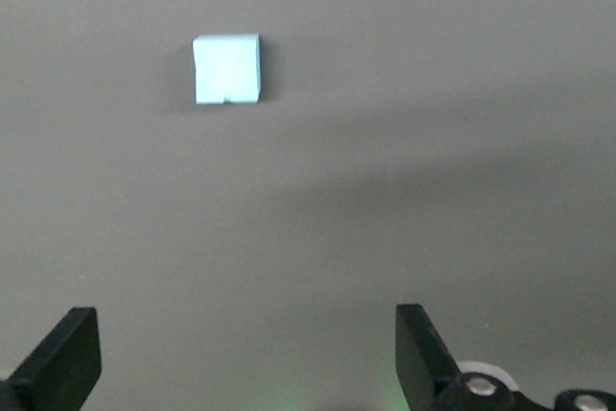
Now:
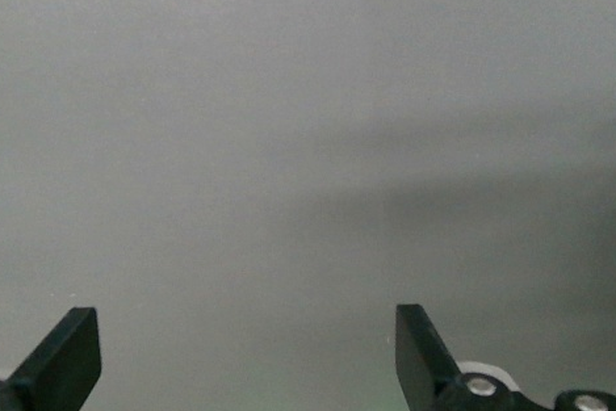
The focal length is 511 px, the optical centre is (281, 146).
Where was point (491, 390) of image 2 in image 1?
on the gripper
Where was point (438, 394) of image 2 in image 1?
on the gripper
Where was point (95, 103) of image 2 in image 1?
[97, 78]
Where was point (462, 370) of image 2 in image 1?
on the gripper
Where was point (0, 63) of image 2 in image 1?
out of view
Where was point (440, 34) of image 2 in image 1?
out of view
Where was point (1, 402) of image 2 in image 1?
on the gripper
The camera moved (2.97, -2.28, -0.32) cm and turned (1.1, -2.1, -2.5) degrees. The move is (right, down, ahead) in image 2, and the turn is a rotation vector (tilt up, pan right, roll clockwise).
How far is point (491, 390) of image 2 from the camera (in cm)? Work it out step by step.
Same point in image 1: it moves with the camera, so can't triangulate
Depth by eye ≈ 10.3 cm
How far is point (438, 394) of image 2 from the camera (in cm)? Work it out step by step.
Same point in image 1: it moves with the camera, so can't triangulate
Depth by eye ≈ 11.3 cm
